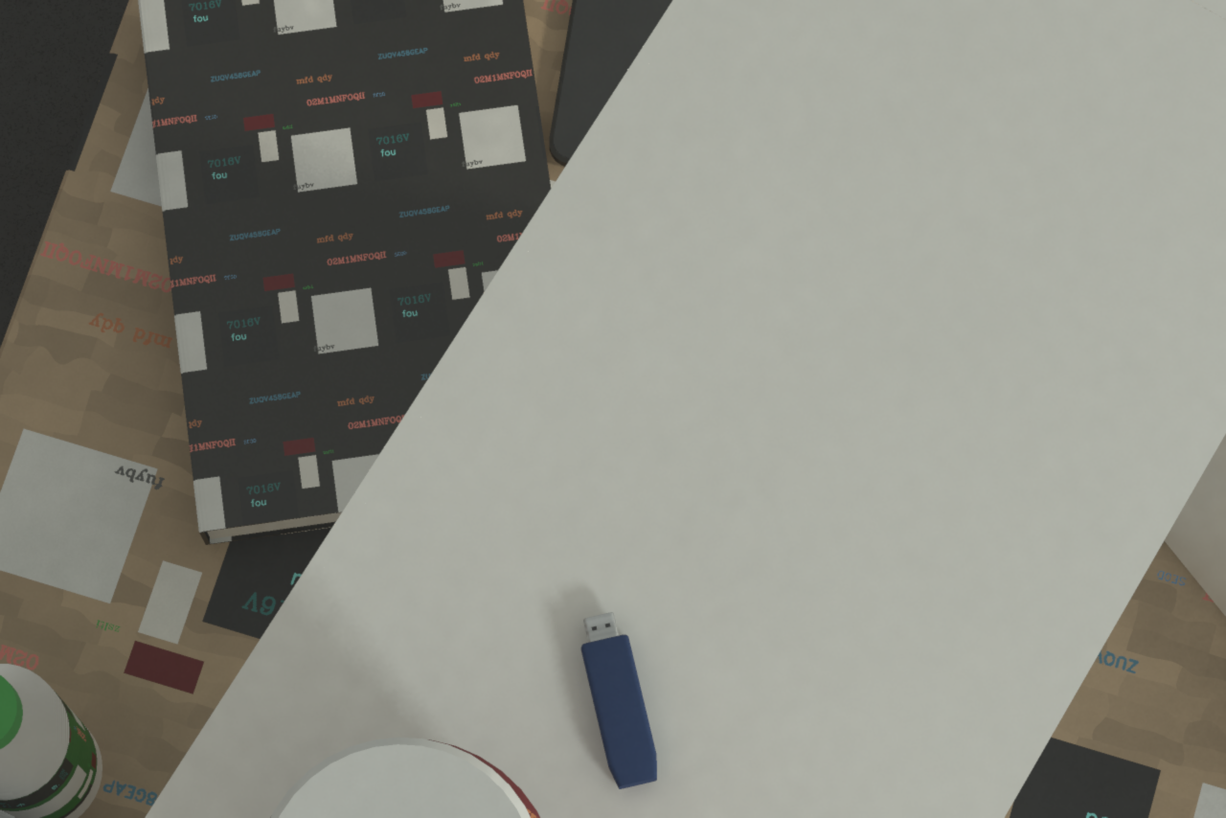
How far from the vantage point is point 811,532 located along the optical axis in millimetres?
879

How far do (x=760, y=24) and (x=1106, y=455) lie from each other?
0.154m

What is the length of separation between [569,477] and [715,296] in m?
0.064

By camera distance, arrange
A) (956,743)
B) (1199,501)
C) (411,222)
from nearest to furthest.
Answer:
(956,743), (1199,501), (411,222)

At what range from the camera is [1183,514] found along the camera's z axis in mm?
1330

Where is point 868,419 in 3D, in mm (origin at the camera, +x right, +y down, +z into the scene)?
(69, 3, 888)

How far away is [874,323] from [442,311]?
505mm

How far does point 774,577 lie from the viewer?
87.6 cm

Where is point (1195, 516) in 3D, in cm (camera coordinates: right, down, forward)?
(23.3, 4.3, 131.8)

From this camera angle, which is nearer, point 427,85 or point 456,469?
point 456,469

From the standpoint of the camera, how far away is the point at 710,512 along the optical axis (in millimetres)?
881

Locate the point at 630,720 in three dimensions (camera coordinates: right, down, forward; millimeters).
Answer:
(5, 81, 859)

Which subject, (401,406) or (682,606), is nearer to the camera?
(682,606)

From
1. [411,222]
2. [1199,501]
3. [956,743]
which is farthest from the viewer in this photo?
[411,222]

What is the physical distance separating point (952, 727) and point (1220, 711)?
0.521 m

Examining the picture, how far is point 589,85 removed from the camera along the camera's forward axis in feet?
4.667

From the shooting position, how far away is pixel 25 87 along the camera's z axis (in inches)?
82.81

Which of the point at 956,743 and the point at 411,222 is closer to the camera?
the point at 956,743

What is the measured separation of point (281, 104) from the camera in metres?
1.403

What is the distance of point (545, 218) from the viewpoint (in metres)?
0.902

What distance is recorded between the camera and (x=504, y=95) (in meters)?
1.404

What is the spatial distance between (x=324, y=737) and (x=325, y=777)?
114mm

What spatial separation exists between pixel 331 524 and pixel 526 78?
208mm
